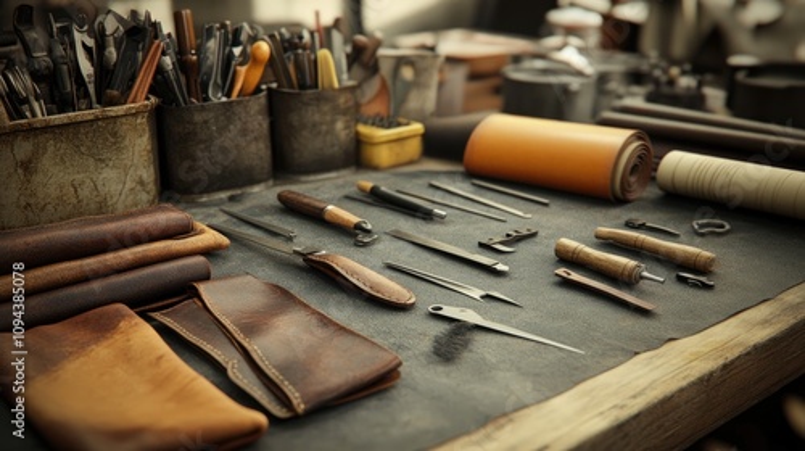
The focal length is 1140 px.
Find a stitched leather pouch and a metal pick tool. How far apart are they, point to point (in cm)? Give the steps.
Stitched leather pouch: at (282, 347), depth: about 88.2 cm
Metal pick tool: at (493, 324), depth: about 95.0 cm
Gap across the image: about 17.0 cm
Depth gap = 95.0 - 88.2 = 6.8 cm
Straight-line distance = sqrt(gap across the image^2 + depth gap^2) = sqrt(17.0^2 + 6.8^2) = 18.3 cm
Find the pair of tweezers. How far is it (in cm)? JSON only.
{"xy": [451, 284], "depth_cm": 103.0}
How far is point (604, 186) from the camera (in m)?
1.25
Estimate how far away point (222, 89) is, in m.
1.25
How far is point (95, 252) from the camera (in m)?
0.99
